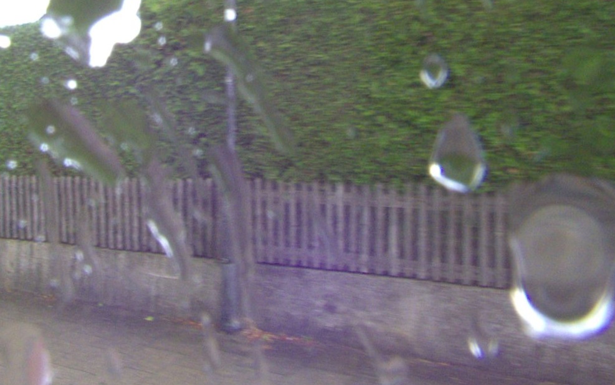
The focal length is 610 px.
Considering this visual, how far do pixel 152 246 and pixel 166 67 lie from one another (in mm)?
1384

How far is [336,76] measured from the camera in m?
4.09

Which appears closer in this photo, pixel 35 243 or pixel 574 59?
pixel 574 59

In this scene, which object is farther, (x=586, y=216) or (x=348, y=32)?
(x=348, y=32)

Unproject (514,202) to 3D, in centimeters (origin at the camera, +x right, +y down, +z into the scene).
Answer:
(117, 5, 380)

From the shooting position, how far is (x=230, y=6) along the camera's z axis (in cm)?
430

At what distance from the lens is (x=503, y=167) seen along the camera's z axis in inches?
148

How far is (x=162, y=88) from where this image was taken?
15.4 ft

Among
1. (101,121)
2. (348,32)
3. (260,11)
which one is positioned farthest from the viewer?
(101,121)

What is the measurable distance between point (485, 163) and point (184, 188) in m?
2.15

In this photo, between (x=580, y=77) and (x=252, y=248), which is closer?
(x=580, y=77)

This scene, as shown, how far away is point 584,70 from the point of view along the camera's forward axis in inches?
139

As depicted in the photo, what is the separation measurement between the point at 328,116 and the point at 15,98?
315 cm

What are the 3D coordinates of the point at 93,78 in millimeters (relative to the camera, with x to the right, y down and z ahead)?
(-1818, -929, 4970)

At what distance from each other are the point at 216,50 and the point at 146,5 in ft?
2.83

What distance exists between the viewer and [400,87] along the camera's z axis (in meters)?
3.92

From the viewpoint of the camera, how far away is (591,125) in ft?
11.7

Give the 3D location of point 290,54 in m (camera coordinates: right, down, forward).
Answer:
(-0.13, -0.91, 4.20)

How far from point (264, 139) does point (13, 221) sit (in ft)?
9.51

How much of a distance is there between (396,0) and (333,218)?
55.7 inches

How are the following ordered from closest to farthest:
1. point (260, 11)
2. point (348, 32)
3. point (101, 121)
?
point (348, 32) → point (260, 11) → point (101, 121)

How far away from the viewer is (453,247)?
3.91 metres

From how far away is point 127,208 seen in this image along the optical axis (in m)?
4.92
